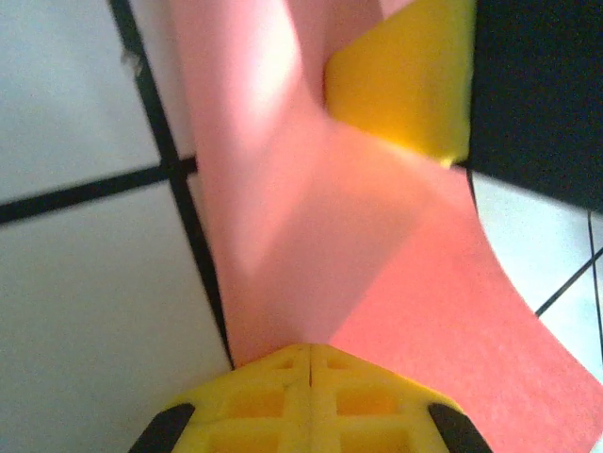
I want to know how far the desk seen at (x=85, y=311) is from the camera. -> Roughly 0.068 m
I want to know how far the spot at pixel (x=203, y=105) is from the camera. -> Roughly 0.078 m
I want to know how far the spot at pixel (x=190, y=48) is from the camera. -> Roughly 0.077 m
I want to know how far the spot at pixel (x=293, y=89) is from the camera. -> Roughly 0.090 m
